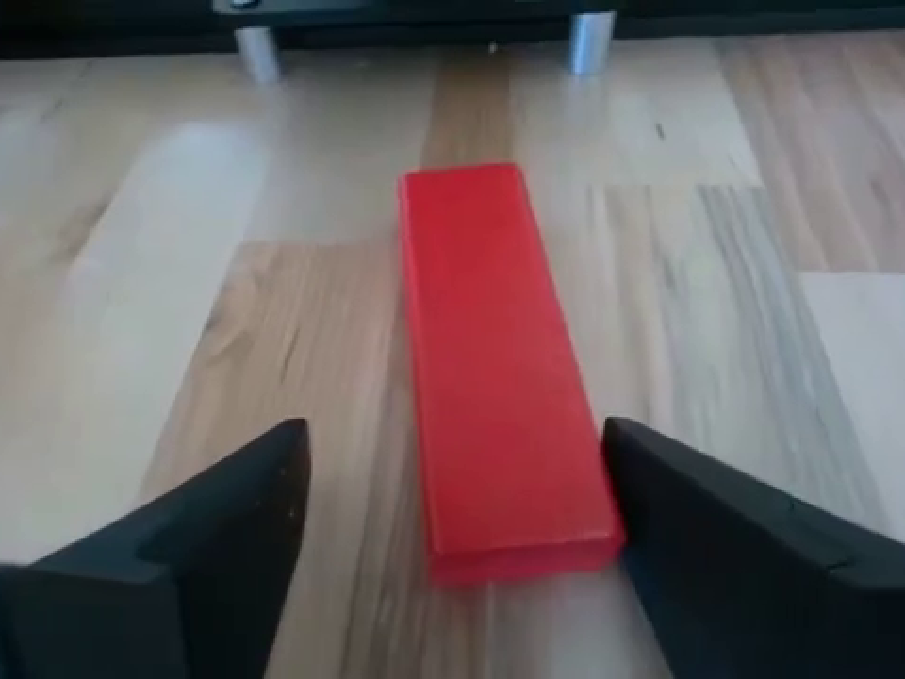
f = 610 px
### How wide do my fingers need to spread to hold the flat red bar?
0.03 meters

